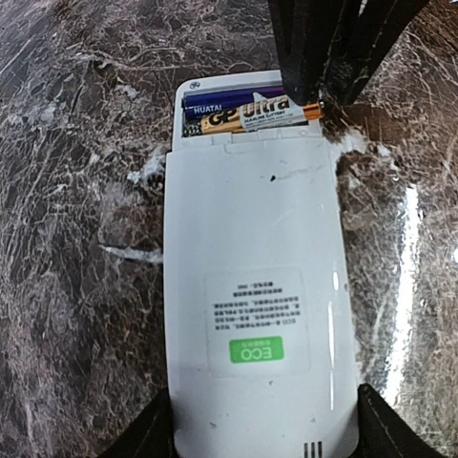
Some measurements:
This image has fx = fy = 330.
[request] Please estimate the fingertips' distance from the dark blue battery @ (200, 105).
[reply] Roughly 10.5 cm
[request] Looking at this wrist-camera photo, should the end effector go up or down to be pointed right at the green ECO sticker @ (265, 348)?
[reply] Up
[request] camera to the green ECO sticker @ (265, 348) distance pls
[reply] Roughly 8.6 cm
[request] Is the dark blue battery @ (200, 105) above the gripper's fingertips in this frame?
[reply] Yes
